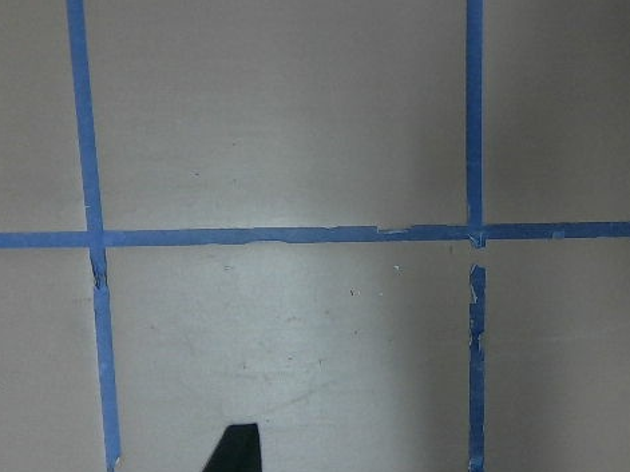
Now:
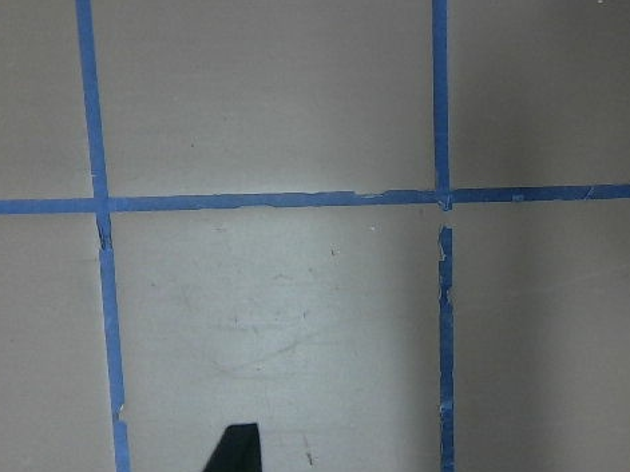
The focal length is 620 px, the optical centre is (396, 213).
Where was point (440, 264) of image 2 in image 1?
[471, 307]
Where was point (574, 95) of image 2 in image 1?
[623, 121]
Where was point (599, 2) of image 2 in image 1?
out of view
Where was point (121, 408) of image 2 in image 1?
[116, 461]
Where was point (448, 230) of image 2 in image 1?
[480, 270]
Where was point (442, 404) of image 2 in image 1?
[471, 460]
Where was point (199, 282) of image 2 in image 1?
[204, 325]
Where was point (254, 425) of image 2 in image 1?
on the gripper
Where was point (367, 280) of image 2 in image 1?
[389, 323]
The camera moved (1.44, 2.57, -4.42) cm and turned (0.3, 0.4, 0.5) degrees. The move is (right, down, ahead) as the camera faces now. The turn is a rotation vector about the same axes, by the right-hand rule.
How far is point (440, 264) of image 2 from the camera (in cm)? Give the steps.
Same point in image 1: (471, 307)
Lens distortion: small
Corrected for the turn = (471, 307) rotated by (-0.3, -0.4, -0.5) degrees = (468, 310)
Disparity in y = 310 - 264 = 46 px
Pixels from centre = 310 - 213 = 97 px
Depth = (focal length · move down - pixels from centre · move ahead) / disparity = (620 · 2.57 - 97 · (-4.42)) / 46 = (1593.4 - (-428.74)) / 46 = 2022.14 / 46 = 44.0 cm
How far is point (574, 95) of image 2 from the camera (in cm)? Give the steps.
Same point in image 1: (623, 121)
Lens distortion: small
Corrected for the turn = (623, 121) rotated by (-0.3, -0.4, -0.5) degrees = (617, 123)
Disparity in x = 617 - 574 = 43 px
Pixels from centre = 617 - 396 = 221 px
Depth = (focal length · move right - pixels from centre · move ahead) / disparity = (620 · 1.44 - 221 · (-4.42)) / 43 = (892.8 - (-976.82)) / 43 = 1869.62 / 43 = 43.5 cm
